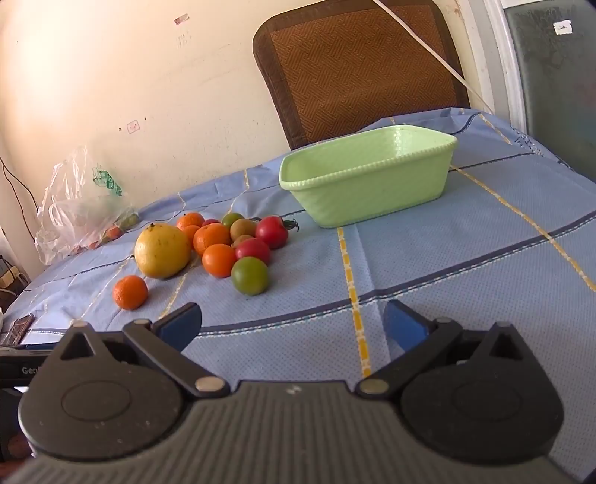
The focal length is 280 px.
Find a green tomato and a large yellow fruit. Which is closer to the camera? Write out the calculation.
Green tomato: pixel (249, 271), depth ≈ 20.0 cm
Large yellow fruit: pixel (162, 247), depth ≈ 25.8 cm
Depths: 20.0 < 25.8
Closer to the camera: green tomato
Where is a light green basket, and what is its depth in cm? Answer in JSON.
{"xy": [371, 174], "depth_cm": 21.2}
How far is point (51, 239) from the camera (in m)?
0.54
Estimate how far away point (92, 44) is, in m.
0.41
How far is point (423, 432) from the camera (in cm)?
3.8
